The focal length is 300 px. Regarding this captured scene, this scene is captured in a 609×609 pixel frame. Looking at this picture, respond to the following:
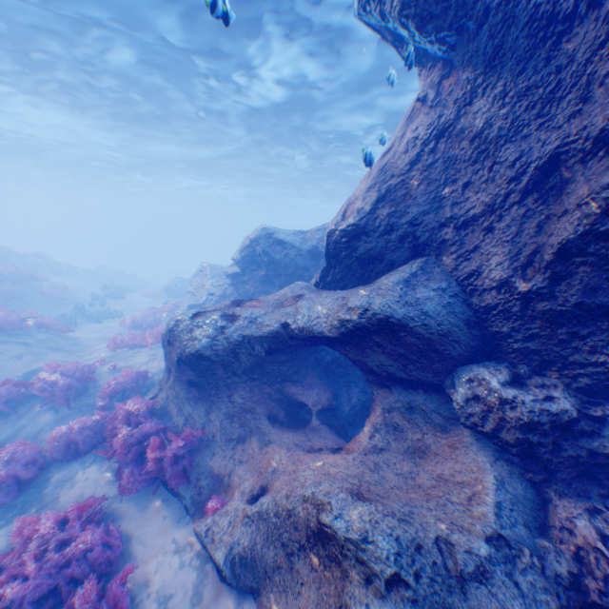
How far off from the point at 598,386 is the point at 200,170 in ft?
120

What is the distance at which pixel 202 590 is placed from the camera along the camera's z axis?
458cm

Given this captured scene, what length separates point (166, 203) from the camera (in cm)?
5922

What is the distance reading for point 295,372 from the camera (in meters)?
7.43

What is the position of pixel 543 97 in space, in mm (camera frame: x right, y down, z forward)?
(3147, -2721, 4004)

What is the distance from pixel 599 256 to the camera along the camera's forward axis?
3.54m

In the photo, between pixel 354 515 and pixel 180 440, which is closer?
pixel 354 515

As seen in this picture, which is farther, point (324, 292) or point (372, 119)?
point (372, 119)

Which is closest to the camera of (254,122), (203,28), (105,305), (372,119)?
(203,28)

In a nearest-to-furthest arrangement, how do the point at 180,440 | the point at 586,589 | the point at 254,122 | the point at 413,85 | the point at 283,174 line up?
the point at 586,589 < the point at 180,440 < the point at 413,85 < the point at 254,122 < the point at 283,174

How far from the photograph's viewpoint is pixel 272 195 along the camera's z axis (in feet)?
143

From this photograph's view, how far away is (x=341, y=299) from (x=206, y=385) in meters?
3.77

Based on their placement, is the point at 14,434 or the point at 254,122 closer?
the point at 14,434

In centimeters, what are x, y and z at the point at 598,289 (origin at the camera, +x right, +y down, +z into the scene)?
(353, -18, 366)

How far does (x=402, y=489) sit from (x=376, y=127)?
20.7 metres

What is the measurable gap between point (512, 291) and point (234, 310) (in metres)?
5.39

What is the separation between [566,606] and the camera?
10.7 ft

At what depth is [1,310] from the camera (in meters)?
11.9

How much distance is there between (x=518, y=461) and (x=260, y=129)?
22831 millimetres

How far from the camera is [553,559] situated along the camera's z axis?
3.48 m

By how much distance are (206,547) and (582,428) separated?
18.9 feet

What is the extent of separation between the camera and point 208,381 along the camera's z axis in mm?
6934

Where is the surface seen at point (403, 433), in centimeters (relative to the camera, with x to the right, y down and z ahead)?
(173, 224, 530)
